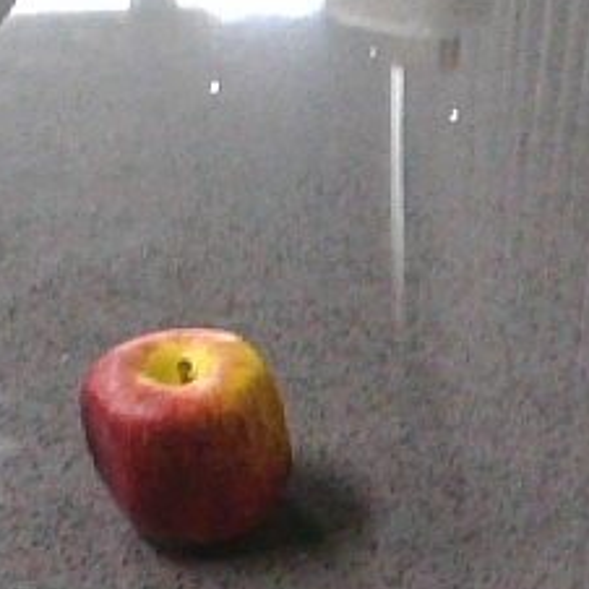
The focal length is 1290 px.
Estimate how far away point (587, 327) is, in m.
0.583
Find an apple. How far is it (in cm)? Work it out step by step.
Location: (183, 413)
Edges: (161, 331), (215, 543)
Size in pixels = √((215 - 161)² + (543 - 331)²) = 219 px
True size ≈ 7.6 cm
Depth = focal length × true size / size in pixels = 1290 × 7.6 / 219 = 44.8 cm
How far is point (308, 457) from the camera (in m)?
0.488
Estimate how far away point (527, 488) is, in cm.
47.2
